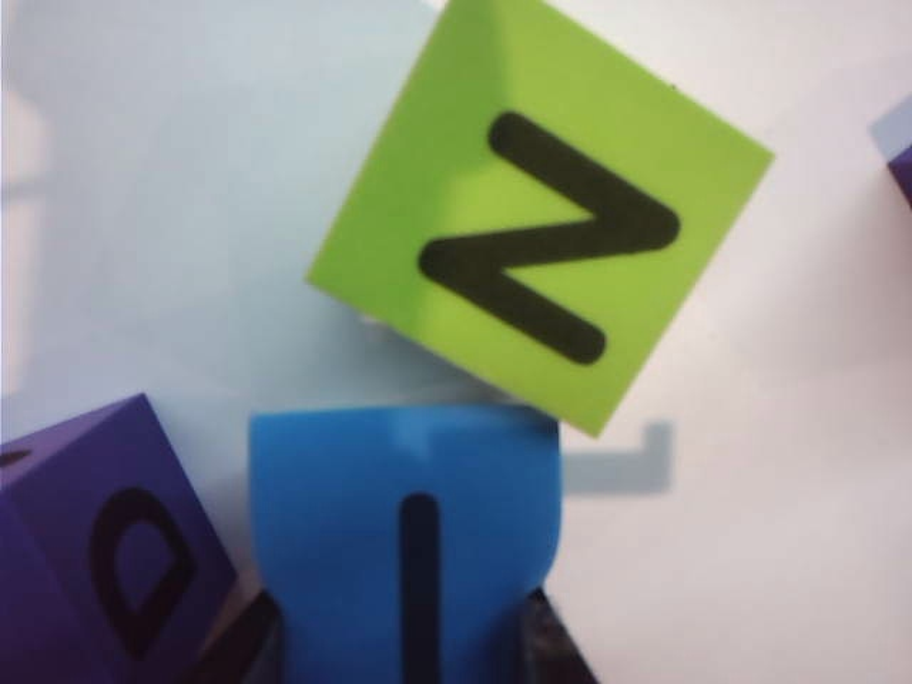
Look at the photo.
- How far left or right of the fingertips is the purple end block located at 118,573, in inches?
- Left: 2.0in
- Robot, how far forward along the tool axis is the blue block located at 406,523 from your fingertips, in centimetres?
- 0.9cm
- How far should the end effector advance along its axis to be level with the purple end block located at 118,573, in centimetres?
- 1.3cm
